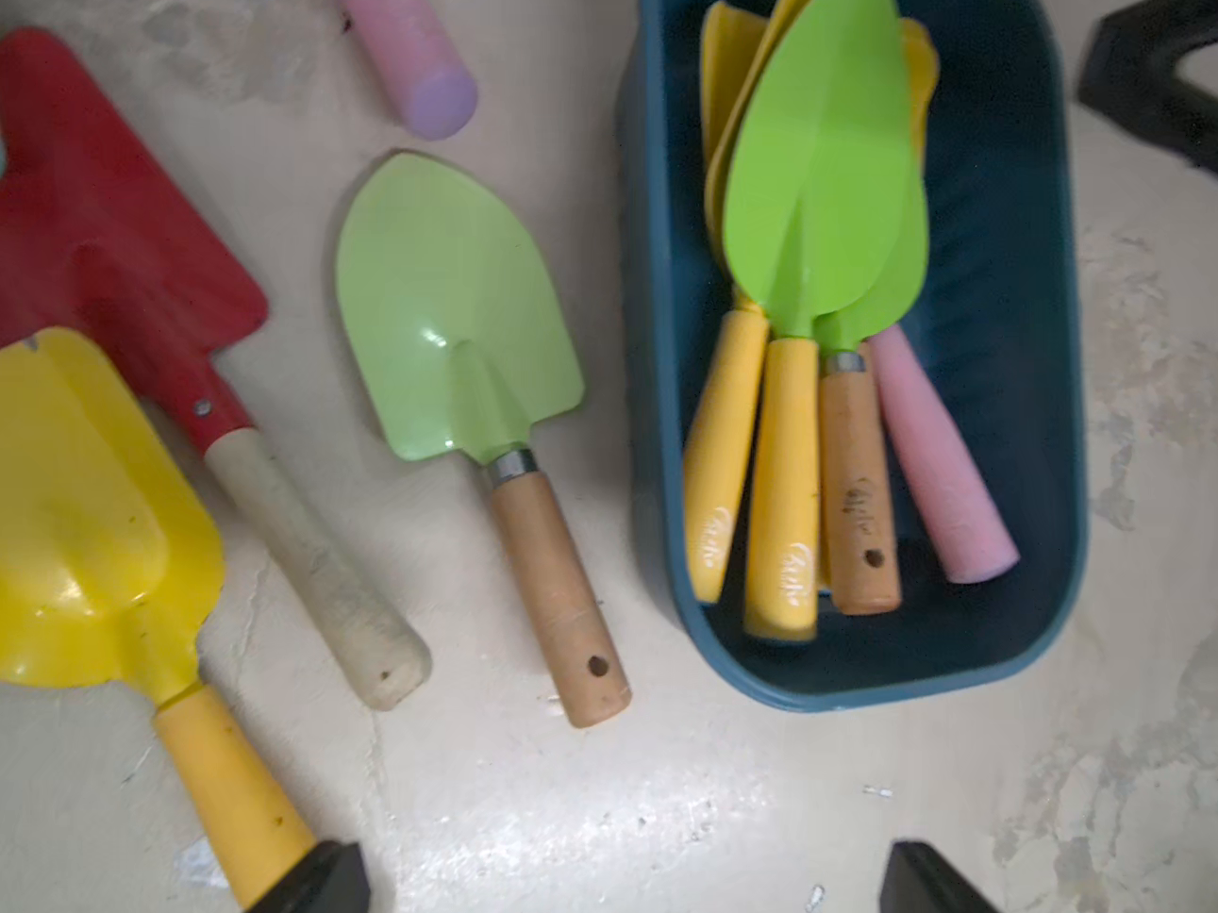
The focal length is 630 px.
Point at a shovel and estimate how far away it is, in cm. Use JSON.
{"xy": [452, 316], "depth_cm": 22.0}
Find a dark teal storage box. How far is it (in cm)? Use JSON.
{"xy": [992, 321], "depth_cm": 25.4}
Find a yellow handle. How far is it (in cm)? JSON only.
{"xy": [257, 831], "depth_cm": 18.0}
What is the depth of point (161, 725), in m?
0.18
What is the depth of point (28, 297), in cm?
17.6
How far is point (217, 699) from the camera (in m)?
0.19
